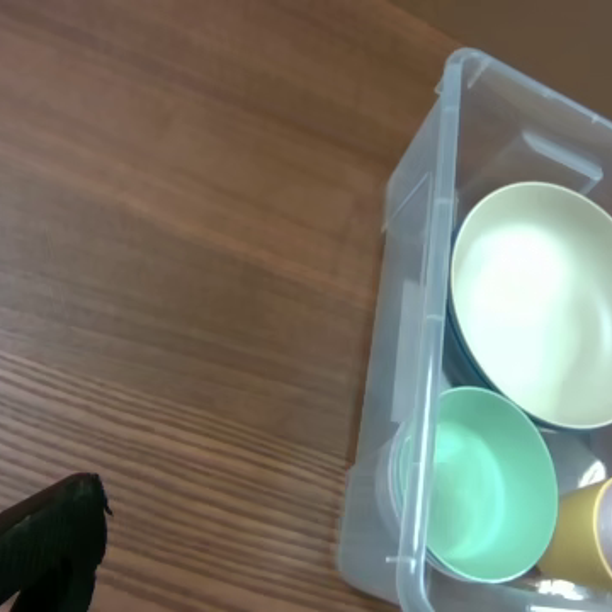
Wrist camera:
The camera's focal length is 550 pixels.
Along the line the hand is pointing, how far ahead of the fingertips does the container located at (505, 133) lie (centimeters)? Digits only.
40.9
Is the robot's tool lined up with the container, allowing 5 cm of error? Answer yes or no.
No
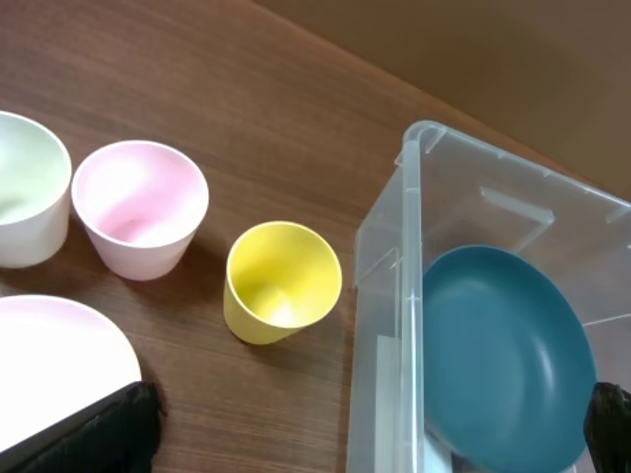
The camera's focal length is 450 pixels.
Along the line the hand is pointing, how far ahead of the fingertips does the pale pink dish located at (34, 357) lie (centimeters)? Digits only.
14.6
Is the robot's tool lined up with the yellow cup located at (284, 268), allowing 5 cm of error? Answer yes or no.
No
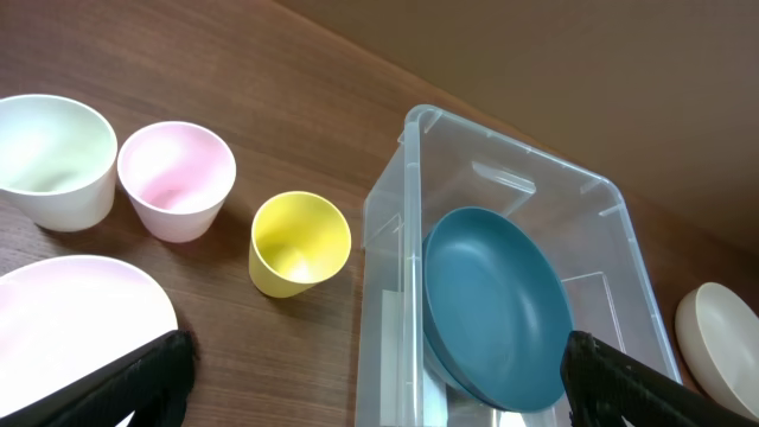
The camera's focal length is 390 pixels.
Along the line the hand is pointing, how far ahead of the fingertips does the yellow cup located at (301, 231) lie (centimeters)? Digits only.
23.5
